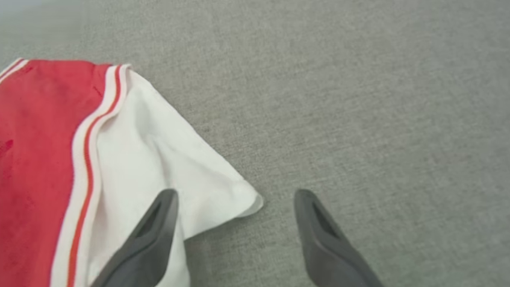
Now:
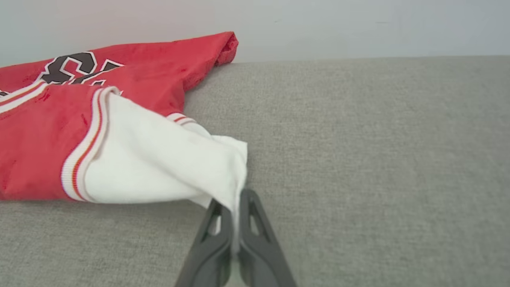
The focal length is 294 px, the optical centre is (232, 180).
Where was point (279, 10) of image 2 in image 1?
out of view
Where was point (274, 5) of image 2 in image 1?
out of view
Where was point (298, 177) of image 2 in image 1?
[124, 48]
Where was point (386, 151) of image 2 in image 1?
[192, 8]
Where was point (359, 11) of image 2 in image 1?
out of view
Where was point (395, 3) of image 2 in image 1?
out of view
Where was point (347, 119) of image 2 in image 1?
out of view
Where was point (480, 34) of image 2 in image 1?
out of view
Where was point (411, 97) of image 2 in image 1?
out of view
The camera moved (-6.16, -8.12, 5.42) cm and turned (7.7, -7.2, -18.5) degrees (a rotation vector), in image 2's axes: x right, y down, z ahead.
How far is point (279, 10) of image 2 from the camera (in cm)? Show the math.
In image 1: out of view, so can't triangulate
Depth ≈ 39.8 cm
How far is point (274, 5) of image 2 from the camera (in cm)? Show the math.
In image 1: out of view, so can't triangulate
Depth ≈ 39.4 cm
